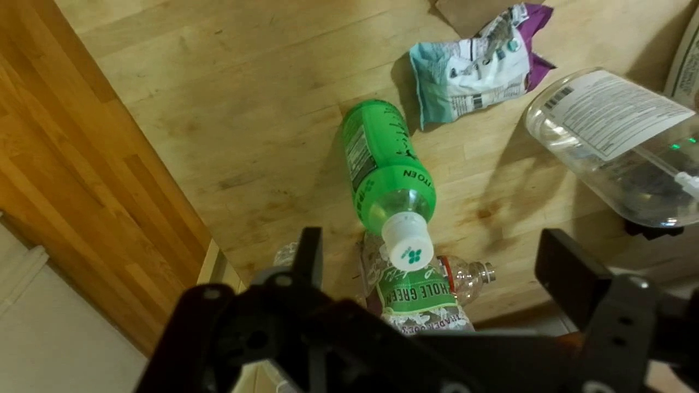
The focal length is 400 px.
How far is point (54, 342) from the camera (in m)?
1.480
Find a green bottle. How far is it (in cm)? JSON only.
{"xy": [394, 195], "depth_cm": 28.6}
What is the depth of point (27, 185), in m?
1.396
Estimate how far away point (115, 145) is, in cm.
133.8
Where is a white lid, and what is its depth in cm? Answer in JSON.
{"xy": [404, 231], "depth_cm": 26.3}
